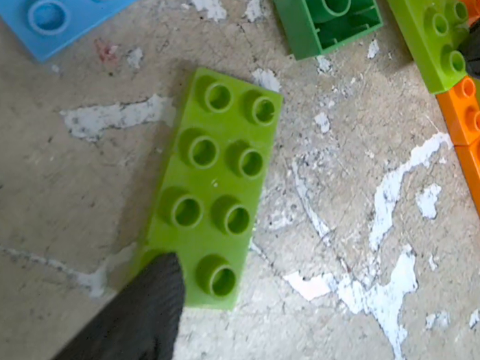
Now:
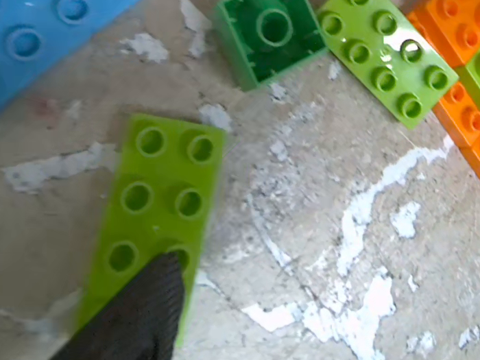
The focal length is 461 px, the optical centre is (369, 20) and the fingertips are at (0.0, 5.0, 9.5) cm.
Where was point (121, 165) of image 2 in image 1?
[182, 119]
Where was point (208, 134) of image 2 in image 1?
[268, 95]
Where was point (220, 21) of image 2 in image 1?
out of view
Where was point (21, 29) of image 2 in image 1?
out of view
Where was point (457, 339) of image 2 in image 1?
[467, 319]
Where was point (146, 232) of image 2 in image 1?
[208, 188]
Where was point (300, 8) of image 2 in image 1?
out of view
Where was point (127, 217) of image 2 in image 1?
[193, 171]
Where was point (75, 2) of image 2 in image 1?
out of view
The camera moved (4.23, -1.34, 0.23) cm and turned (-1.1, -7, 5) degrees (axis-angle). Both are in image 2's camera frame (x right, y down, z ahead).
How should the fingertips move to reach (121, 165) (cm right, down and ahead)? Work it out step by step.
Same point in image 1: (182, 119)
Lens distortion: small
With the camera's turn undone = (182, 119) rotated by (1.1, 7, -5) degrees = (254, 119)
Shift in x = 254 - 121 = 133 px
Pixels from centre = 254 - 369 = -115 px
Depth = (focal length × move right - pixels from centre × move ahead) / shift = (461 × 4.23 - (-115) × 0.23) / 133 = (1950.03 - (-26.45)) / 133 = 1976.48 / 133 = 14.9 cm
Right of the camera ≈ -8.0 cm
Down from the camera ≈ 4.4 cm
Offset = (right, down, depth) - fingertips = (-8.0, 4.4, 14.9) - (0.0, 5.0, 9.5) = (-8.0, -0.6, 5.4) cm
If I closed now, would that point be between the fingertips? no
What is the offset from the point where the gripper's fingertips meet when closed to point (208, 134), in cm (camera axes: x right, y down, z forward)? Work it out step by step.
Same point in image 1: (268, 95)
Lens distortion: small
With the camera's turn undone = (268, 95) rotated by (1.1, 7, -5) degrees = (332, 91)
Shift in x = 332 - 208 = 124 px
Pixels from centre = 332 - 369 = -37 px
Depth = (focal length × move right - pixels from centre × move ahead) / shift = (461 × 4.23 - (-37) × 0.23) / 124 = (1950.03 - (-8.51)) / 124 = 1958.54 / 124 = 15.8 cm
Right of the camera ≈ -5.5 cm
Down from the camera ≈ 3.7 cm
Offset = (right, down, depth) - fingertips = (-5.5, 3.7, 15.8) - (0.0, 5.0, 9.5) = (-5.5, -1.3, 6.3) cm
If I closed now, would that point be between the fingertips? no
